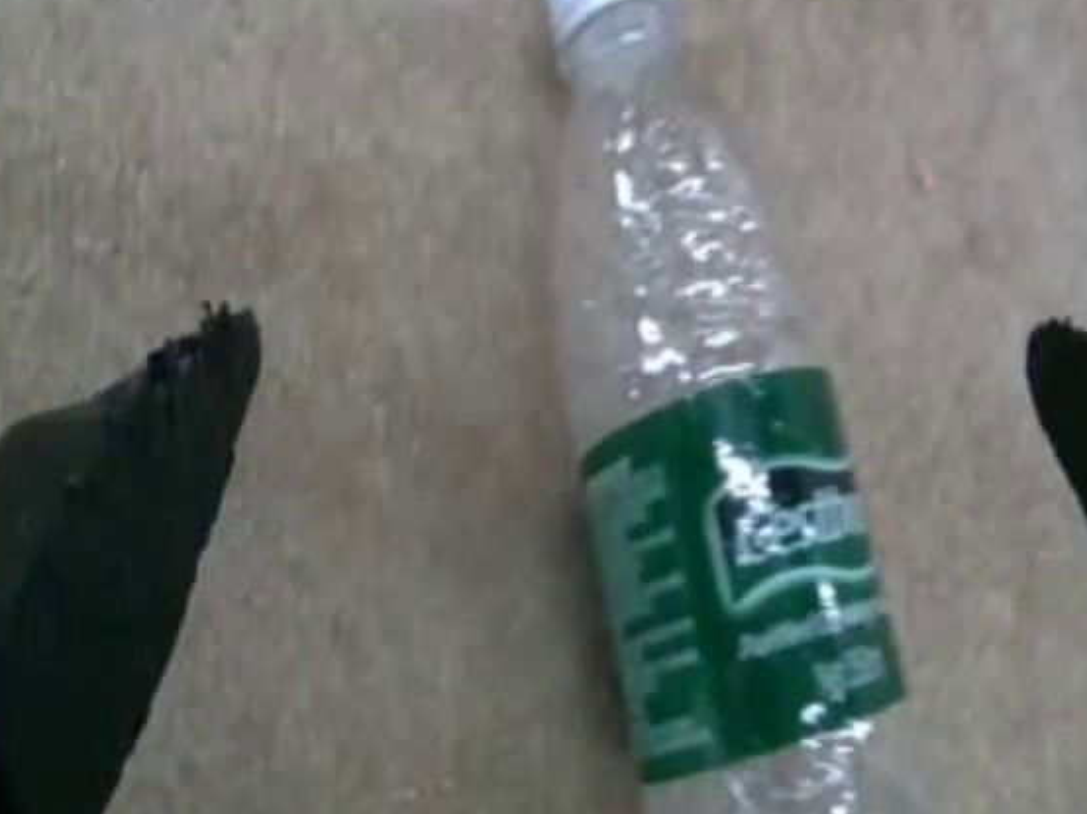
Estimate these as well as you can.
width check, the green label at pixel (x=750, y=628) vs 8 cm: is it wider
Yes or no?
no
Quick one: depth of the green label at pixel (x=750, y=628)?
18.9 cm
